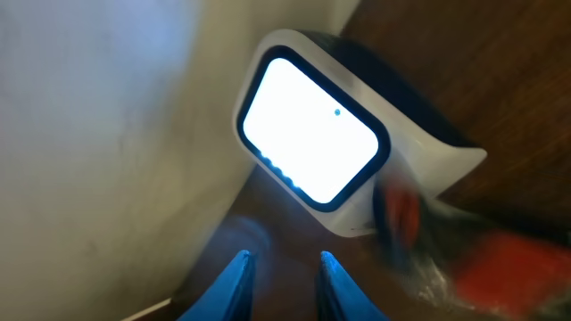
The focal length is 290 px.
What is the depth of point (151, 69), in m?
0.179
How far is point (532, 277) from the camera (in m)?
0.146
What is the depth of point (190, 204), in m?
0.360
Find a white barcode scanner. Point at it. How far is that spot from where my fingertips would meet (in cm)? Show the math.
Where the fingertips would meet: at (282, 266), depth ≈ 9.5 cm
White barcode scanner: at (334, 119), depth ≈ 15.1 cm
Forward = object depth - fingertip depth = 15.1 - 9.5 = 5.6 cm
Right of the fingertips ≈ 2.7 cm
Down from the fingertips ≈ -5.6 cm
Straight-line distance = √(forward² + right² + down²) = √(5.6² + 2.7² + (-5.6)²) = 8.4 cm
